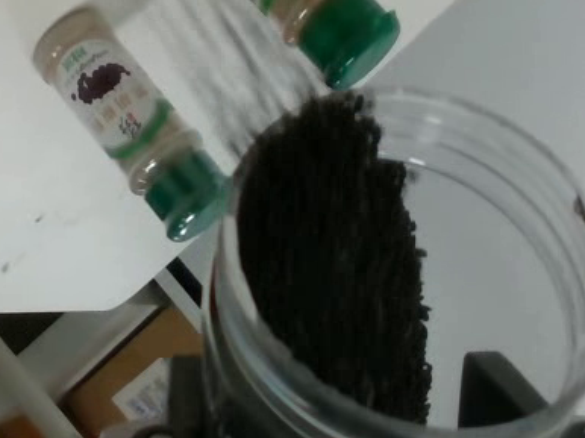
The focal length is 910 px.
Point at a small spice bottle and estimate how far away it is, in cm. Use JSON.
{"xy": [164, 162], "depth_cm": 37.6}
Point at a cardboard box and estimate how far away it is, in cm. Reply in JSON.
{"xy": [125, 390], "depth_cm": 138.8}
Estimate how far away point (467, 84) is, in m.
0.906
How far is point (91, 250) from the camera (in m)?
0.663
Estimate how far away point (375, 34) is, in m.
0.349
